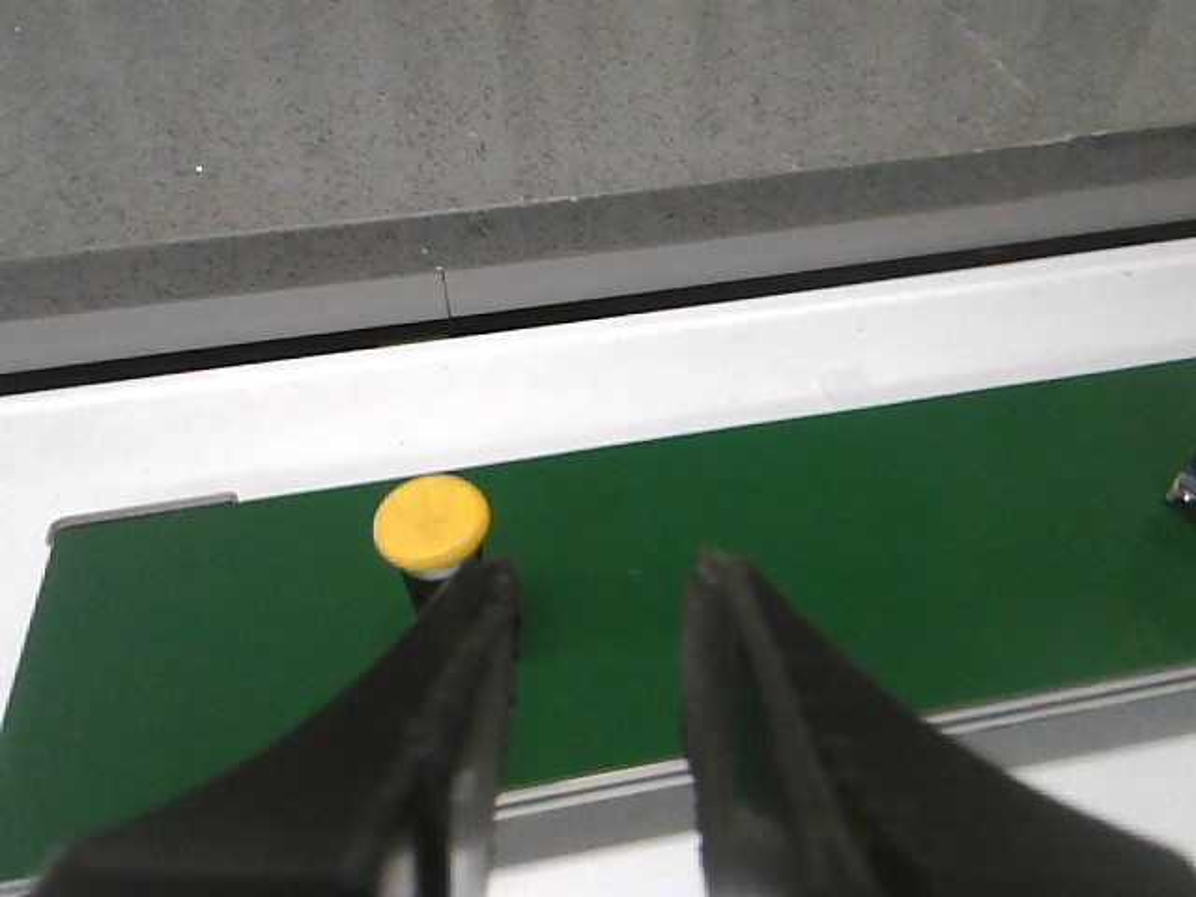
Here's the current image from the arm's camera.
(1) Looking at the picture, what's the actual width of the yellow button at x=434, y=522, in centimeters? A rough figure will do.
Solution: To grasp the yellow button at x=434, y=522, the gripper must open about 4 centimeters.
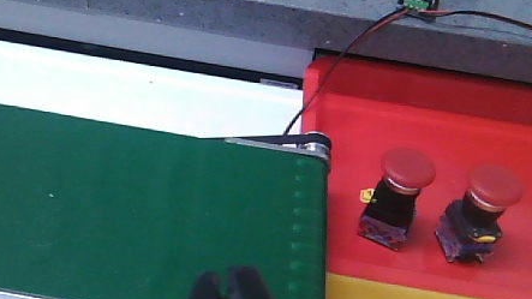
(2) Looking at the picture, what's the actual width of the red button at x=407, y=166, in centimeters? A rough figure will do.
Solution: To grasp the red button at x=407, y=166, the gripper must open about 4 centimeters.
